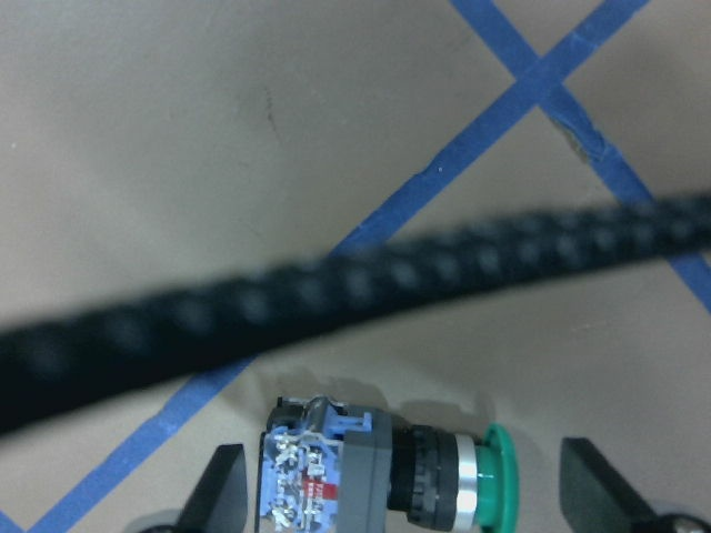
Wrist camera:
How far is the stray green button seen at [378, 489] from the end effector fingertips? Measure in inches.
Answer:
0.5 in
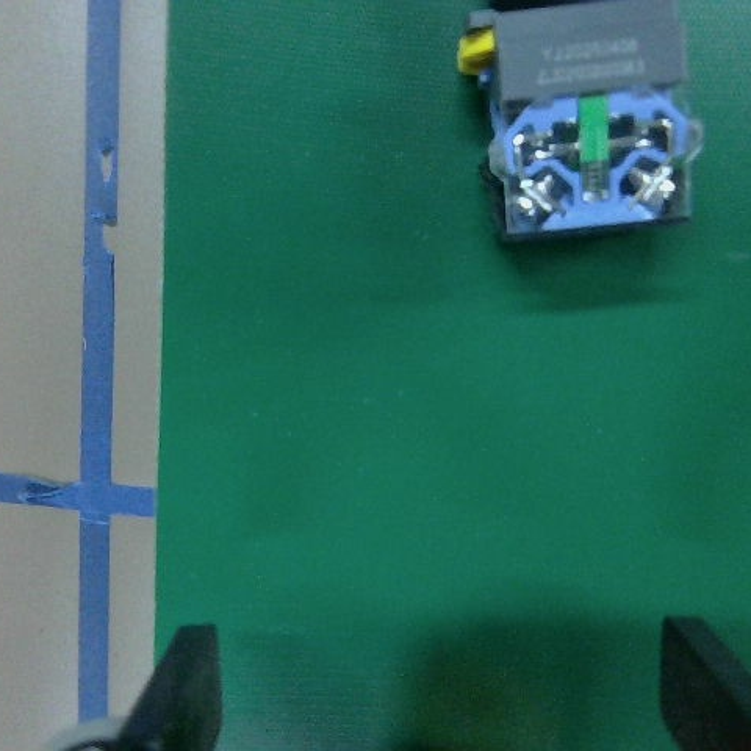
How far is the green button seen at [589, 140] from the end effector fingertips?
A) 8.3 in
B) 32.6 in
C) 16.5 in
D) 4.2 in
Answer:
D) 4.2 in
